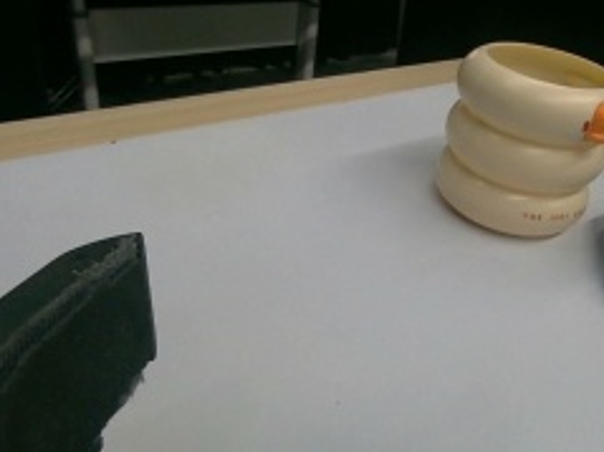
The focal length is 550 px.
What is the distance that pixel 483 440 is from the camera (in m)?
0.216

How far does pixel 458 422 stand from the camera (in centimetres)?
22.2

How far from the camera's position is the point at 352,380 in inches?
9.34

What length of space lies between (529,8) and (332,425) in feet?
4.712

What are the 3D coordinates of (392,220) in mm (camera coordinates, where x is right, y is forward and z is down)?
(58, 341, -3)

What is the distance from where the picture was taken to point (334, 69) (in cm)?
241.3

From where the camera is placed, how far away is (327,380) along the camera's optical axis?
9.32 inches

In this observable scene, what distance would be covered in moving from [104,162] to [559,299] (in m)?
0.289

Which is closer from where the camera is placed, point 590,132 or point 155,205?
point 590,132

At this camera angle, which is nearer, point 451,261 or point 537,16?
point 451,261

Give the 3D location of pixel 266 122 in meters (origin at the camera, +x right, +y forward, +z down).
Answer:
(-0.027, 0.438, -0.082)

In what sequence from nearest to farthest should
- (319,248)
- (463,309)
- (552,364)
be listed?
(552,364), (463,309), (319,248)

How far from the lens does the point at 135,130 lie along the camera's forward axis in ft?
1.449

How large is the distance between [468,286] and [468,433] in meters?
0.095

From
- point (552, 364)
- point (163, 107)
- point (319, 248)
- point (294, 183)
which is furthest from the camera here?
point (163, 107)

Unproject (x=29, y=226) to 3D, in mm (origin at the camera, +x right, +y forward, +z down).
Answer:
(-141, 307, 0)

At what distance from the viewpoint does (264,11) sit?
5.924ft

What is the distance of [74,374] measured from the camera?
0.070 metres

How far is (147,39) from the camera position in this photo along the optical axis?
1.657 metres

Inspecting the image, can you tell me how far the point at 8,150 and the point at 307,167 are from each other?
0.204 meters

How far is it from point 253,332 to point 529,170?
0.583 feet

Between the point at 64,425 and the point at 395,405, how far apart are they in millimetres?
181
